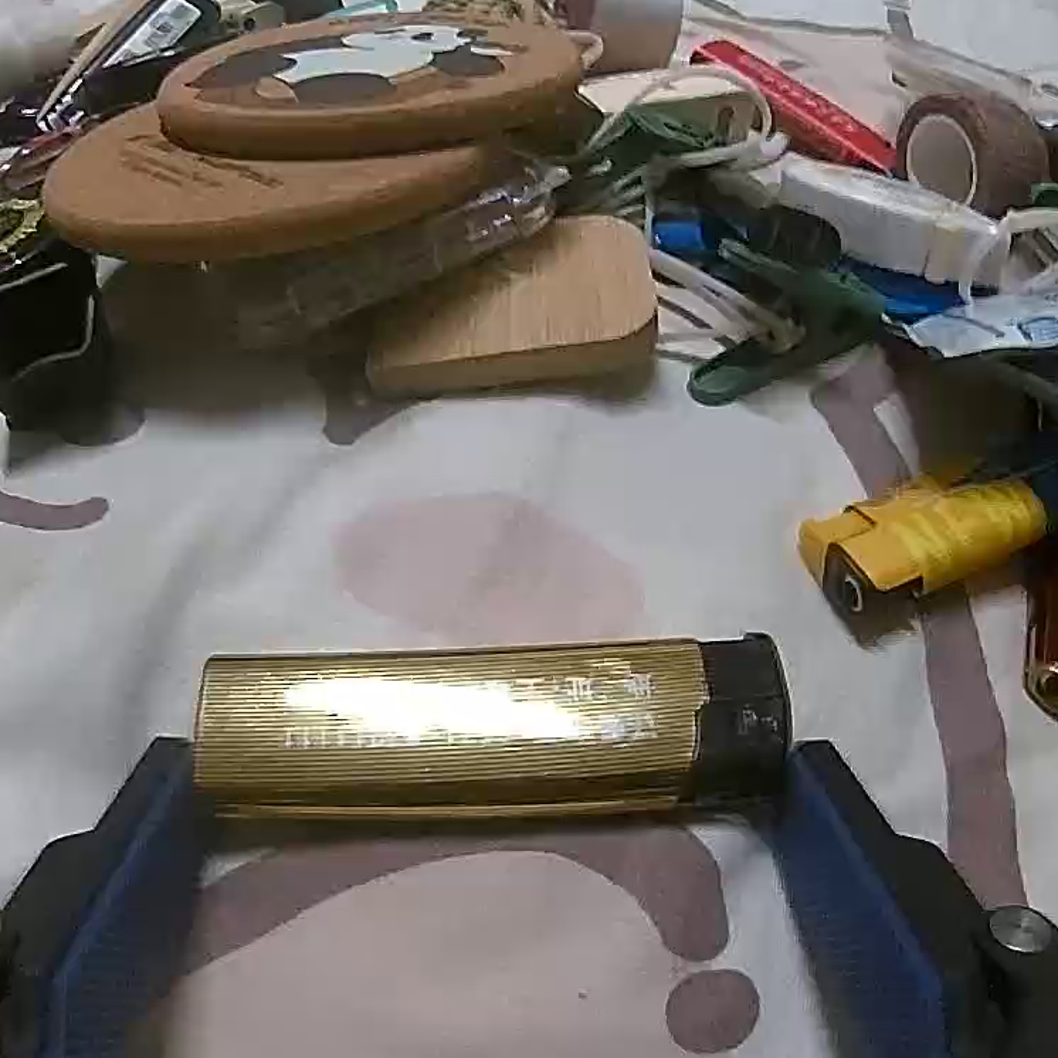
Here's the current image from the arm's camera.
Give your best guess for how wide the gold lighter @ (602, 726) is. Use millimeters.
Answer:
~22 mm.
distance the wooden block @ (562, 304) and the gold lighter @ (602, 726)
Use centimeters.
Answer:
~8.3 cm.
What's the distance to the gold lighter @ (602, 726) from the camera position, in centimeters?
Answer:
~10.7 cm.
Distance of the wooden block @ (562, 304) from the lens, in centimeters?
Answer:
~15.8 cm.
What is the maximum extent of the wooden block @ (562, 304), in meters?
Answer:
~0.052 m.
